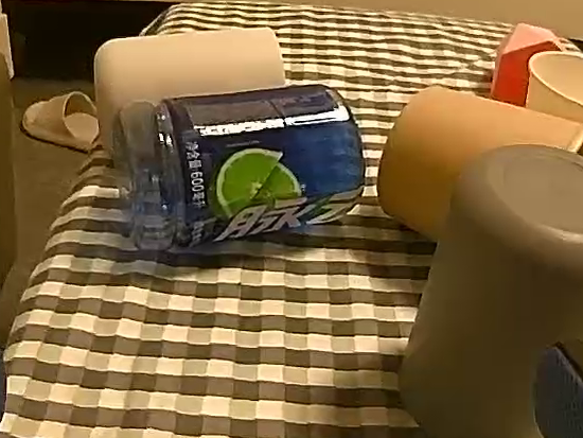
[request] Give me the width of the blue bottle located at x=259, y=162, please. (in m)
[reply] 0.067
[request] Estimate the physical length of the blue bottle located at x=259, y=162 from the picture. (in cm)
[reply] 11.0
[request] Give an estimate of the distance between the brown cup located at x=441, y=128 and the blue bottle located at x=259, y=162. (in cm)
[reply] 8.4
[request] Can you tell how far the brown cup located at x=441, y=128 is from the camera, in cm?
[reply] 29.1
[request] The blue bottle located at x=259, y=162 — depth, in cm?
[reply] 28.8
